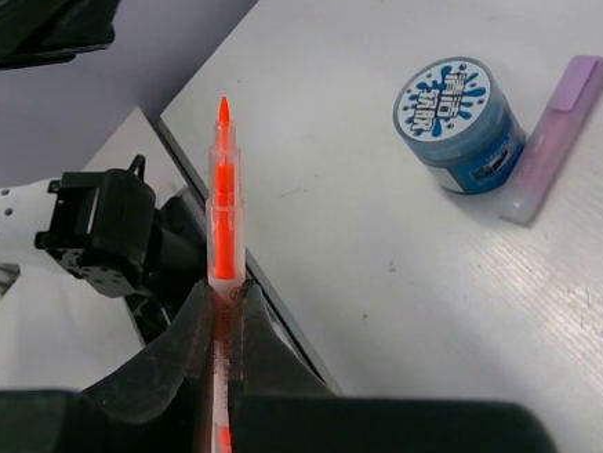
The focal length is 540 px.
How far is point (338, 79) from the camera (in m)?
0.50
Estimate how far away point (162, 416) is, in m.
0.06
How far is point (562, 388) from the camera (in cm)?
29.0
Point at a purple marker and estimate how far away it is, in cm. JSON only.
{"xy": [582, 83], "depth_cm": 33.5}
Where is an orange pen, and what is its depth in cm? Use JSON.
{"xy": [226, 252], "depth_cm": 13.8}
